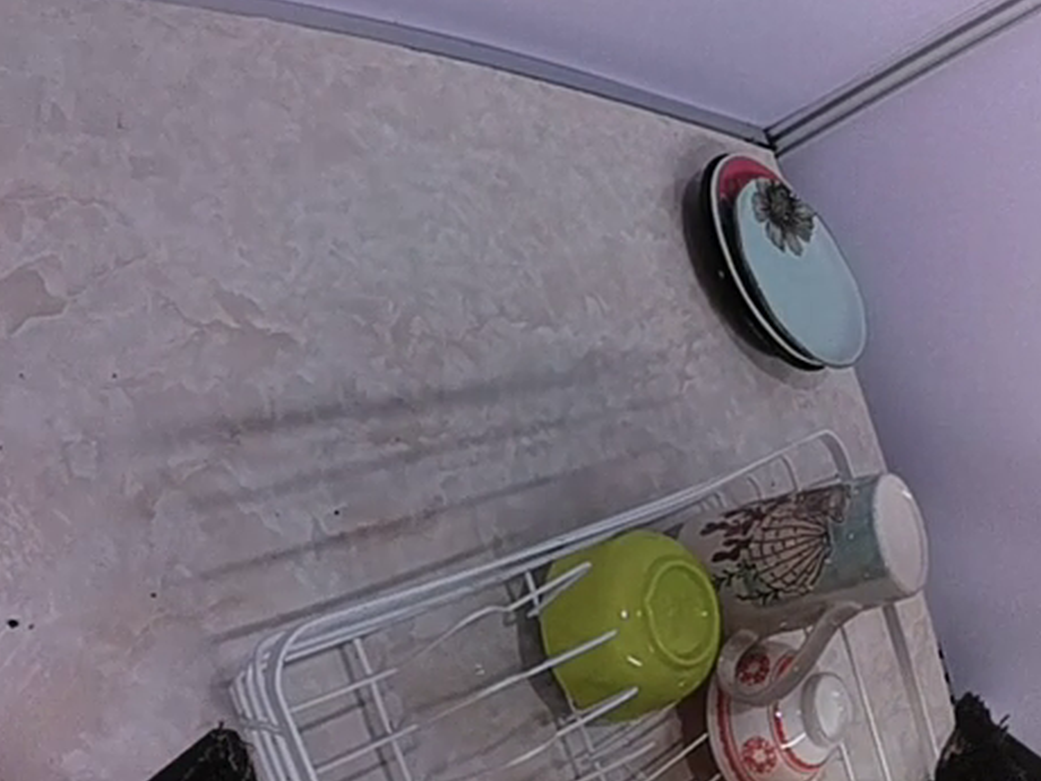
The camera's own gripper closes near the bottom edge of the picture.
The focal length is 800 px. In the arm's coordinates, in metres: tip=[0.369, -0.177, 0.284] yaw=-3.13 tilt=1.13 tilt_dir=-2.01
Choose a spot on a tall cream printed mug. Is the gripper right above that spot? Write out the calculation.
Tall cream printed mug: at (797, 560)
Going straight down, the gripper lands at: (144, 742)
Error right in the image: about 0.309 m
Error up in the image: about 0.115 m
Image right, in the arm's axes = (cos(yaw), sin(yaw)) = (cos(-3.13), sin(-3.13)) = (-1.000, -0.012)
Image up, in the arm's axes = (-sin(yaw), cos(yaw)) = (0.012, -1.000)
Move = error right * image right + error up * image up = 0.309 * (-1.000, -0.012) + 0.115 * (0.012, -1.000) = (-0.308, -0.119) m
Target = tip + move = (0.369, -0.177) + (-0.308, -0.119) = (0.061, -0.296) m
Distance to move = sqrt((-0.308)^2 + (-0.119)^2) = 0.330 m
Lined up (within 0.02 m)? 0.330 >= 0.02, so no
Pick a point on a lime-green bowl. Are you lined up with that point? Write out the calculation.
Lime-green bowl: at (646, 591)
Going straight down, the gripper lands at: (144, 742)
Error right in the image: about 0.224 m
Error up in the image: about 0.094 m
Image right, in the arm's axes = (cos(yaw), sin(yaw)) = (cos(-3.13), sin(-3.13)) = (-1.000, -0.012)
Image up, in the arm's axes = (-sin(yaw), cos(yaw)) = (0.012, -1.000)
Move = error right * image right + error up * image up = 0.224 * (-1.000, -0.012) + 0.094 * (0.012, -1.000) = (-0.223, -0.097) m
Target = tip + move = (0.369, -0.177) + (-0.223, -0.097) = (0.146, -0.274) m
Distance to move = sqrt((-0.223)^2 + (-0.097)^2) = 0.243 m
Lined up (within 0.02 m)? 0.243 >= 0.02, so no
